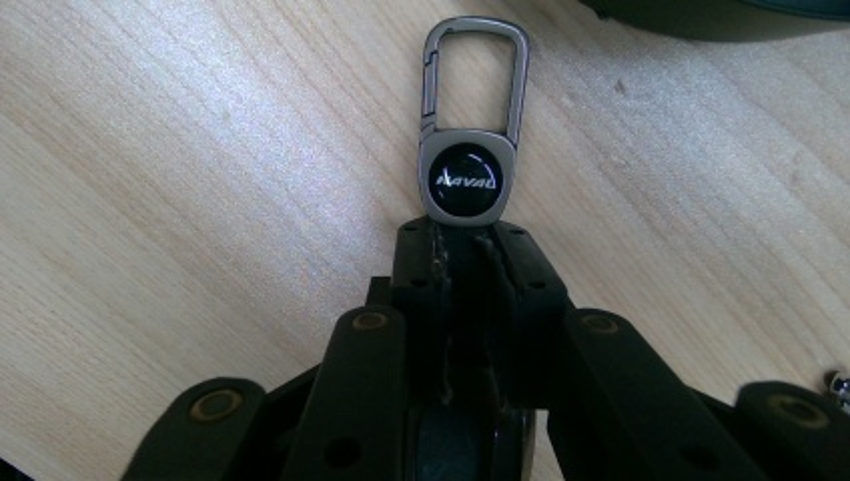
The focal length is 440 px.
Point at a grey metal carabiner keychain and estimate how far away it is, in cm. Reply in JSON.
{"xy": [468, 155], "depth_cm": 8.0}
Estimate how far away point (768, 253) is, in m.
0.105
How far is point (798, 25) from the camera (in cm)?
7.1
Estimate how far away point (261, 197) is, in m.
0.104
